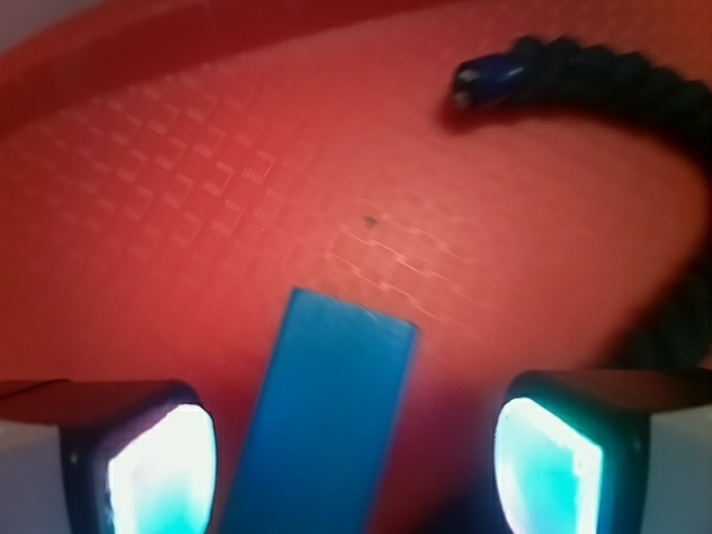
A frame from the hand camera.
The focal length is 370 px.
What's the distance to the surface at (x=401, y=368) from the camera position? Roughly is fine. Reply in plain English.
The surface at (x=401, y=368) lies at roughly 81 millimetres from the camera.
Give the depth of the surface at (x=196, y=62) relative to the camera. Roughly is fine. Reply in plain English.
Relative to the camera, the surface at (x=196, y=62) sits at a depth of 102 millimetres.
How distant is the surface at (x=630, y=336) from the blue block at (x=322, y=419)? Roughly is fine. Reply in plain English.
The Euclidean distance from the blue block at (x=322, y=419) to the surface at (x=630, y=336) measures 78 millimetres.
